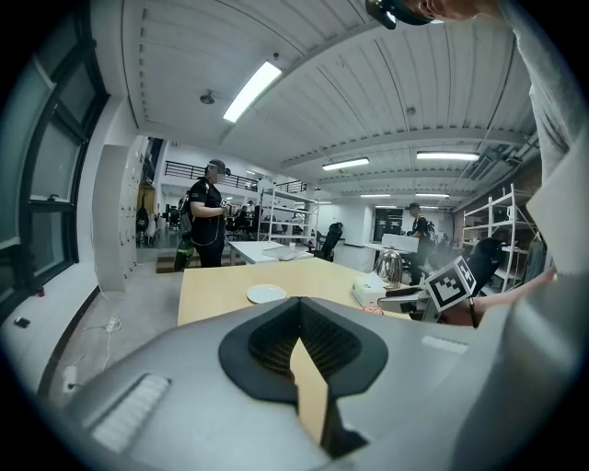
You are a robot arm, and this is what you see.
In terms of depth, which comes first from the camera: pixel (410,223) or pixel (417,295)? pixel (417,295)
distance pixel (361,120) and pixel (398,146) 3.9 ft
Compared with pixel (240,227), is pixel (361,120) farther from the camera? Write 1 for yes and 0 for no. 0
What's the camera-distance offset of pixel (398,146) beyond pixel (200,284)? 5.9 ft
